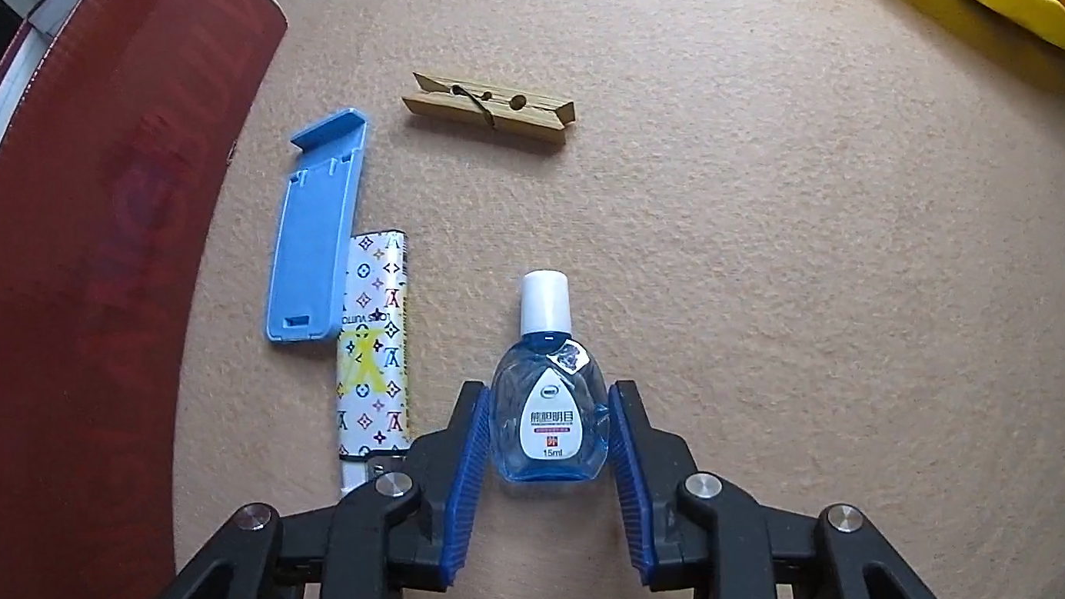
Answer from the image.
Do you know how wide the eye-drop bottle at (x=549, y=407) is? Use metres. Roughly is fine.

0.03 m

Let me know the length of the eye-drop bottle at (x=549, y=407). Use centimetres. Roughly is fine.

5 cm

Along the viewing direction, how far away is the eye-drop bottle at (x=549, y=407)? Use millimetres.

112 mm

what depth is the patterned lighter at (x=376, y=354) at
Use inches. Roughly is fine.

5 in

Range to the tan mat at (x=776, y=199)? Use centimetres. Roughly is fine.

14 cm

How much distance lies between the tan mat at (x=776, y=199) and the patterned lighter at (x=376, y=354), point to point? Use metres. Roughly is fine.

0.13 m

